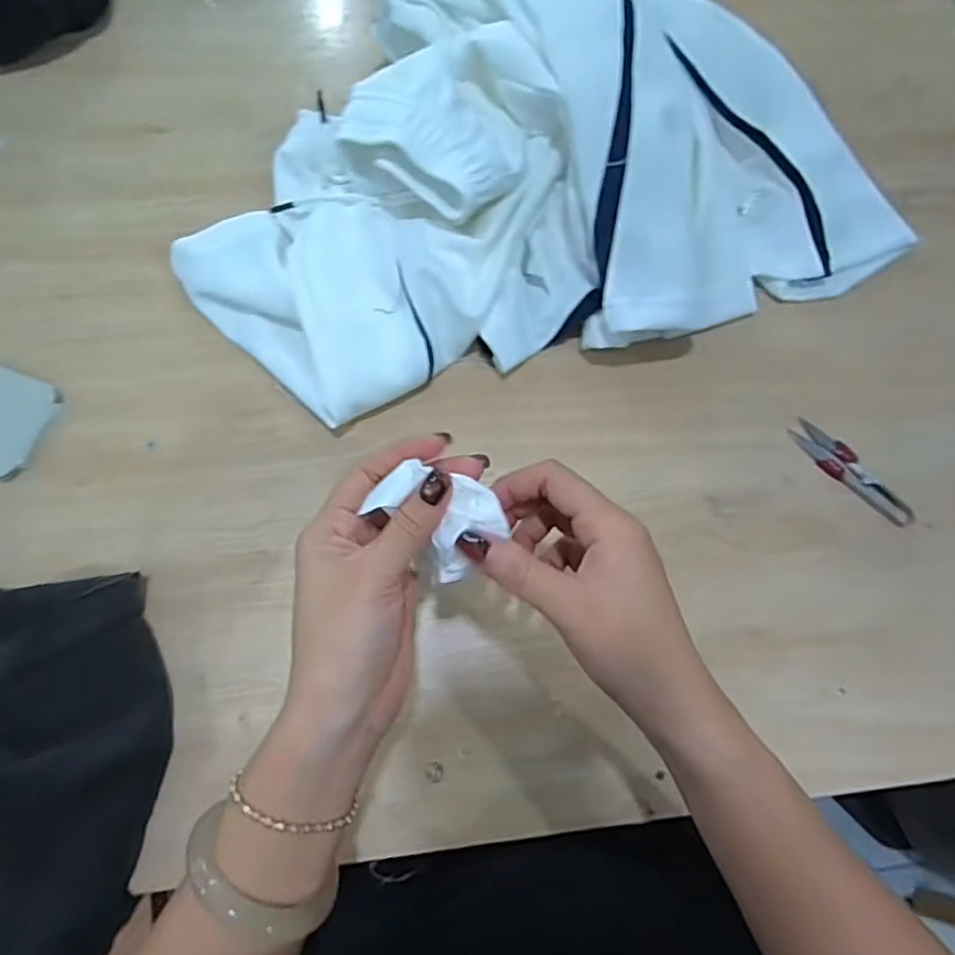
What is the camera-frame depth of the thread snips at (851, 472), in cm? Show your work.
Edge pixels: (797, 423), (914, 522)
Physical size across the view ≈ 11.7 cm
Size in pixels = sqrt((914 - 797)^2 + (522 - 423)^2) = 153 px
Focal length ≈ 630 px
Depth = focal length * physical size / size in pixels = 630 * 11.7 / 153 = 48.2 cm
